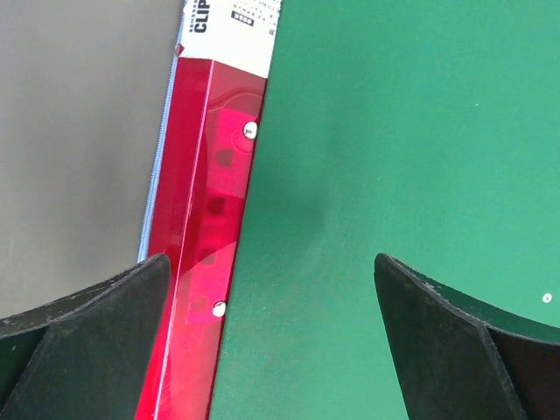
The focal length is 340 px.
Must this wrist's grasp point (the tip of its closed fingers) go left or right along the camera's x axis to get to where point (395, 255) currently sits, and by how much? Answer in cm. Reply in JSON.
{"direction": "right", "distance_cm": 6.8}

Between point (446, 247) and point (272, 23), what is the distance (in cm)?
15.7

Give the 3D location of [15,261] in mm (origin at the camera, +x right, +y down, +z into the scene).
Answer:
(-105, 19, 135)

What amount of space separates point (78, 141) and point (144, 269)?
2.40 inches

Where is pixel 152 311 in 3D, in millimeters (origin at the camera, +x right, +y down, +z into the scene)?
(-47, 37, 126)

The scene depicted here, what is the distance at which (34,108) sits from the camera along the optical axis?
0.417 feet

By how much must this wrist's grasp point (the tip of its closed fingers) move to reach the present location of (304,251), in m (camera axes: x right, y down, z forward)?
(0.015, -0.001, 0.018)

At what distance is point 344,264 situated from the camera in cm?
17.9

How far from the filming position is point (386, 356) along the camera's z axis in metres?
0.213

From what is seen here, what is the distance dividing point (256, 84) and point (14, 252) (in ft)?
0.387

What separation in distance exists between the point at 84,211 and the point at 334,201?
11.2 cm

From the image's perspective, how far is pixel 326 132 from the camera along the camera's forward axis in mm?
159

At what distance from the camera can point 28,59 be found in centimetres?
12.3

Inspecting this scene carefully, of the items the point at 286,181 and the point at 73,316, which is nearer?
the point at 73,316

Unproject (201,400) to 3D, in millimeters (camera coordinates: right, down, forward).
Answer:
(-39, 94, 170)

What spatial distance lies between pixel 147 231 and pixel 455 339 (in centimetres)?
12.5

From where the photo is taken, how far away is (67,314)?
0.265 feet

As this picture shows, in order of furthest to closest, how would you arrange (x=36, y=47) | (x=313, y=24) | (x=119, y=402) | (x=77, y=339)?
1. (x=313, y=24)
2. (x=36, y=47)
3. (x=119, y=402)
4. (x=77, y=339)

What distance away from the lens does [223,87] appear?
0.444 ft

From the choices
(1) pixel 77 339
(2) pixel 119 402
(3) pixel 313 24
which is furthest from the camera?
(3) pixel 313 24

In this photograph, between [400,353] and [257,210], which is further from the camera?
[257,210]

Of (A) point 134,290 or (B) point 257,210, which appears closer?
(A) point 134,290

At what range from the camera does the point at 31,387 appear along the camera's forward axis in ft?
0.212

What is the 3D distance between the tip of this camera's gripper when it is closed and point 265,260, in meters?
0.013

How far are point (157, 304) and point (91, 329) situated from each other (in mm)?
47

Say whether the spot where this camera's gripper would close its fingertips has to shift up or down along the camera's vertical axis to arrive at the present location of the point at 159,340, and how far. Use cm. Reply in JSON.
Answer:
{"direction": "down", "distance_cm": 3.6}

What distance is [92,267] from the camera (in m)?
0.149
